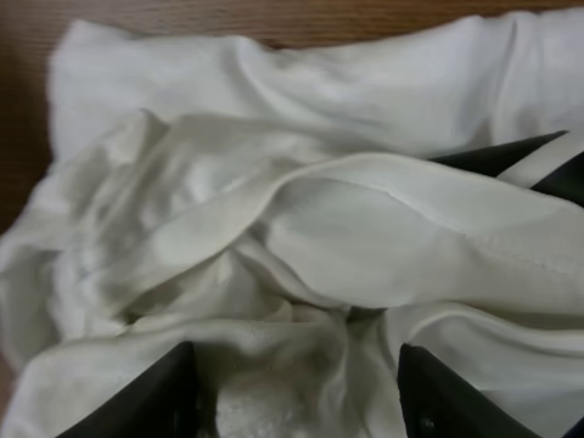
would 60 mm of forward travel leave the gripper short of the white garment at <241, 211>

no

Which direction, left or right, aligns the end effector with the white garment at <241, 211>?

left

